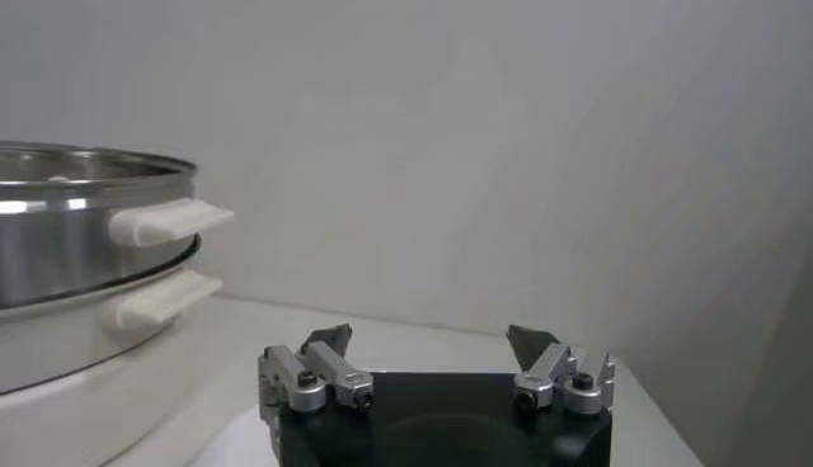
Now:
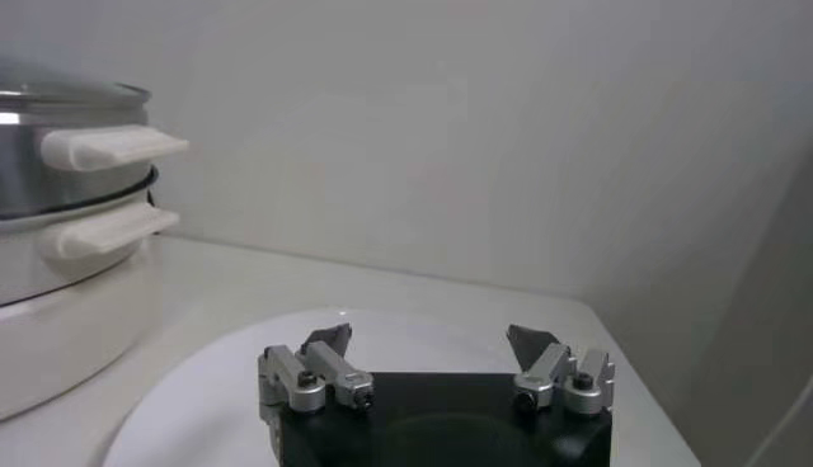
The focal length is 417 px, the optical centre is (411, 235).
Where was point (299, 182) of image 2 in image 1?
[327, 238]
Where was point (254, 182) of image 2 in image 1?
[284, 239]
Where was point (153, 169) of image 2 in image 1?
[196, 237]
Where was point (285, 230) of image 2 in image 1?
[313, 285]
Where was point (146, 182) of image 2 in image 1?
[191, 250]
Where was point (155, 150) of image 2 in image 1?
[206, 222]
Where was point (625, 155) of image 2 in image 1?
[647, 204]
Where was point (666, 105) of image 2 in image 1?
[684, 156]
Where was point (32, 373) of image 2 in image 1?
[83, 443]
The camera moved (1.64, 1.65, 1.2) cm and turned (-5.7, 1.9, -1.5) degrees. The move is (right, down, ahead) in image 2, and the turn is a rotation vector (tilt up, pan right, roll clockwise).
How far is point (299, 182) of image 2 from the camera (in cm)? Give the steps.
Same point in image 1: (327, 238)
Lens distortion: small
Without the rotation = (327, 238) rotated by (5.7, -1.9, 1.5) degrees = (313, 194)
Shift in x = 313 − 299 = 14 px
Pixels from centre = 313 − 411 = -98 px
Depth = (focal length × move right − pixels from centre × move ahead) / shift = (417 × 1.64 − (-98) × 1.2) / 14 = (683.88 − (-117.6)) / 14 = 801.48 / 14 = 57.2 cm
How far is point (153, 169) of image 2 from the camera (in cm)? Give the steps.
Same point in image 1: (196, 237)
Lens distortion: small
Without the rotation = (196, 237) rotated by (5.7, -1.9, 1.5) degrees = (178, 189)
Shift in x = 178 − 153 = 25 px
Pixels from centre = 178 − 411 = -233 px
Depth = (focal length × move right − pixels from centre × move ahead) / shift = (417 × 1.64 − (-233) × 1.2) / 25 = (683.88 − (-279.6)) / 25 = 963.48 / 25 = 38.5 cm
